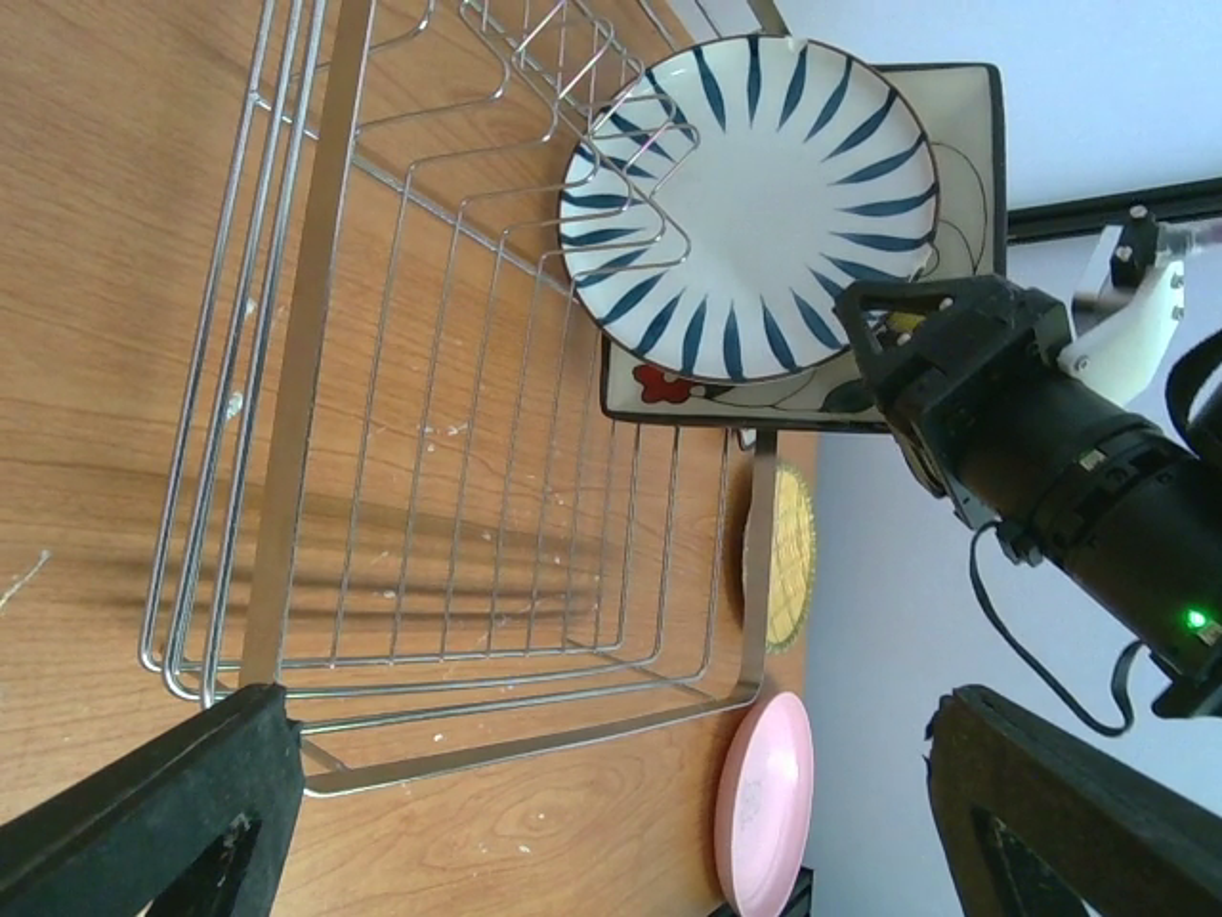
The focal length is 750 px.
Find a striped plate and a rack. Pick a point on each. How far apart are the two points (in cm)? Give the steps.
Striped plate: at (757, 176), depth ≈ 41.7 cm
Rack: at (478, 572), depth ≈ 38.9 cm
Offset in the image plane ≈ 26.4 cm
Depth offset = 41.7 − 38.9 = 2.8 cm
Straight-line distance = √(offset in the image plane² + depth offset²) = √(26.4² + 2.8²) = 26.5 cm
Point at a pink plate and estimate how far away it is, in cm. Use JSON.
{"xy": [766, 793], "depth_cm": 69.4}
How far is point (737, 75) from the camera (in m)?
0.419
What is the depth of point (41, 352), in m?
0.226
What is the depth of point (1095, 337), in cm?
27.7
